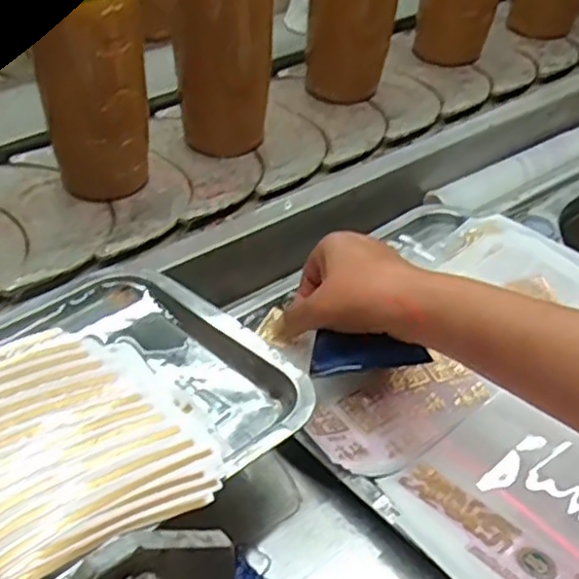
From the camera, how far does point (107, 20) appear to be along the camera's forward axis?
53.2cm

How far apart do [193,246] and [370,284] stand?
0.619 ft

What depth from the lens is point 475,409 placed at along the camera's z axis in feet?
1.501

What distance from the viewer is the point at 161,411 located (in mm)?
386

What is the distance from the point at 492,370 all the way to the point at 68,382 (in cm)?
24.4

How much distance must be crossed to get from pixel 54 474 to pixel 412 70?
2.077ft

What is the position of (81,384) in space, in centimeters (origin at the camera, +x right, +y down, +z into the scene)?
(-12.5, 5.7, 40.5)

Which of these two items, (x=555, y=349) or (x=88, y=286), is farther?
(x=88, y=286)

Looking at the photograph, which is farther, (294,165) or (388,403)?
(294,165)

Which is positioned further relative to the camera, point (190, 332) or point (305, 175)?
point (305, 175)

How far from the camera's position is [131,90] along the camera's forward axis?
565 mm

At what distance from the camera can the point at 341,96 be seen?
0.764 meters

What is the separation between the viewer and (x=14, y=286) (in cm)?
49.8

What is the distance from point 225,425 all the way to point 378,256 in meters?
0.145

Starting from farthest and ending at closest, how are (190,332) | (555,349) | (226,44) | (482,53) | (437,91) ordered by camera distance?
1. (482,53)
2. (437,91)
3. (226,44)
4. (190,332)
5. (555,349)

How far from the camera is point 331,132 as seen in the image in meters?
0.706

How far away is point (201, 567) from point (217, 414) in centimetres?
10.4

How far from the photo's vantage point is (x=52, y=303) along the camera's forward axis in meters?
0.466

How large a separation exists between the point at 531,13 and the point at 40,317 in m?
0.739

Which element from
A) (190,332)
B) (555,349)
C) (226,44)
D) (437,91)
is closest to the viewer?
(555,349)

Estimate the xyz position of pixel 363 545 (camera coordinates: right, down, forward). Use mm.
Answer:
(43, 148, 389)

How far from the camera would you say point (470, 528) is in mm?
385

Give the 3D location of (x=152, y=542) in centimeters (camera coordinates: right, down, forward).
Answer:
(-5.2, 9.5, 25.0)
